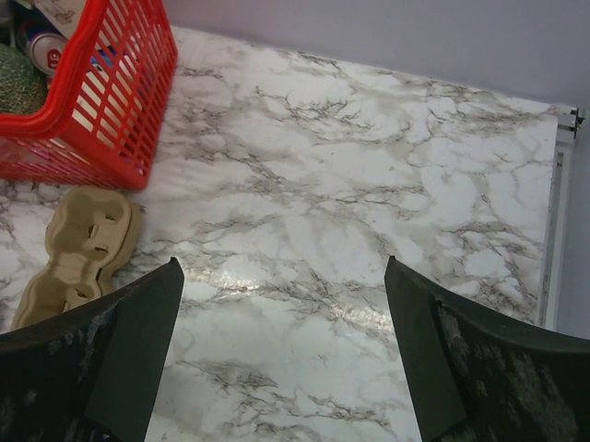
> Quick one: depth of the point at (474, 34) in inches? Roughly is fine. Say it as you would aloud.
Nineteen inches
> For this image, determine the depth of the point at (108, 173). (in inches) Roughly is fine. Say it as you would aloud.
Eighteen inches
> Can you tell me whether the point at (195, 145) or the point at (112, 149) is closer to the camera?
The point at (112, 149)
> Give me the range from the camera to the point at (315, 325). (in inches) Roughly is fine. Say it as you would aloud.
Nineteen inches
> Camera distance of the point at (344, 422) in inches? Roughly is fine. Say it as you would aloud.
Seventeen inches
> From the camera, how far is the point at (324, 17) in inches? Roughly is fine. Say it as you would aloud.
Twenty-one inches
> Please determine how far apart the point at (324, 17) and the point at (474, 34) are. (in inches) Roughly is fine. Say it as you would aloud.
Eight inches
